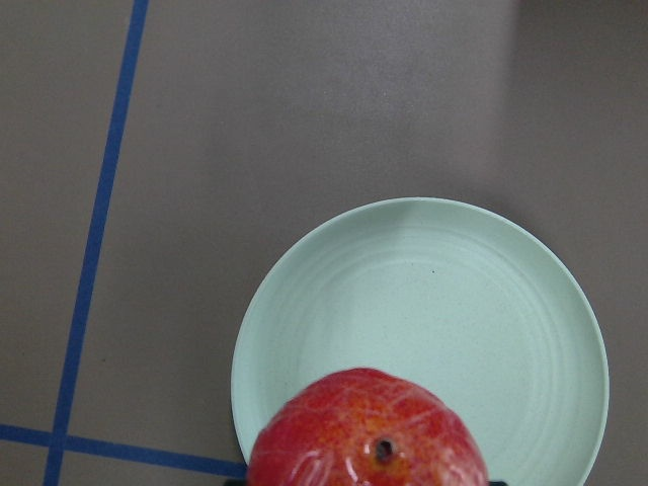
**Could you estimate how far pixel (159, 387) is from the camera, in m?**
0.314 metres

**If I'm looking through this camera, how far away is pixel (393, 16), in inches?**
12.8 inches

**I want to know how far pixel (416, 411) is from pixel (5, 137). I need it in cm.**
32.2 centimetres

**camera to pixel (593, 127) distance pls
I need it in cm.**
32.3 centimetres

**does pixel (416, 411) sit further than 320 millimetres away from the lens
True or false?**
False

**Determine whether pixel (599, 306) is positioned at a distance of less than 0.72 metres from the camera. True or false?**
True

